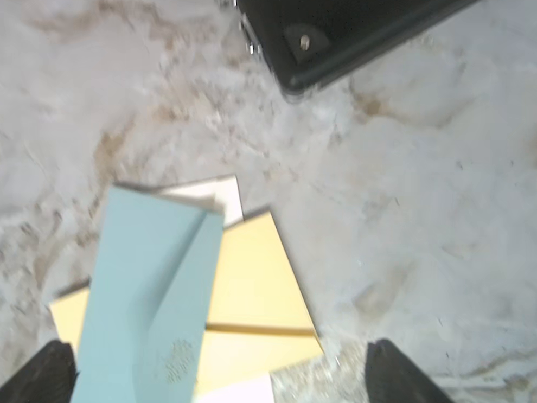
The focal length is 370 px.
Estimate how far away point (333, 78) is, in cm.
26.9
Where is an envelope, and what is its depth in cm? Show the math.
Position in the image: (137, 350)
Edges: (81, 331), (199, 353)
Apparent size = √((199 - 81)² + (353 - 331)²) = 120 px
True size ≈ 10.8 cm
Depth = focal length × true size / apparent size = 370 × 10.8 / 120 = 33.3 cm
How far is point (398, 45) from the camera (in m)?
0.29
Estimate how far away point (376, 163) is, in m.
0.29
